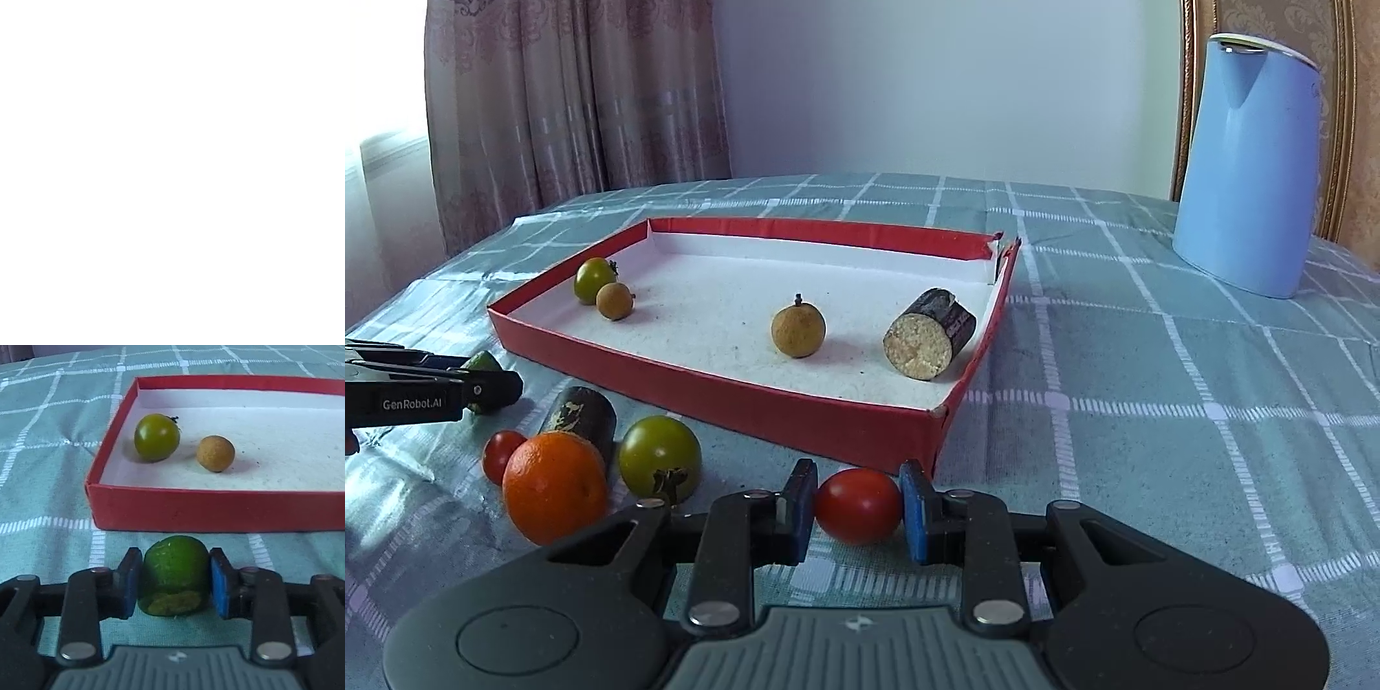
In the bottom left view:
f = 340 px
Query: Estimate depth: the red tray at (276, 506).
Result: about 7.0 in
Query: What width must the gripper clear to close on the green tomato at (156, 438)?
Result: about 1.3 in
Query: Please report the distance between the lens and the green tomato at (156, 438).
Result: about 9.4 in
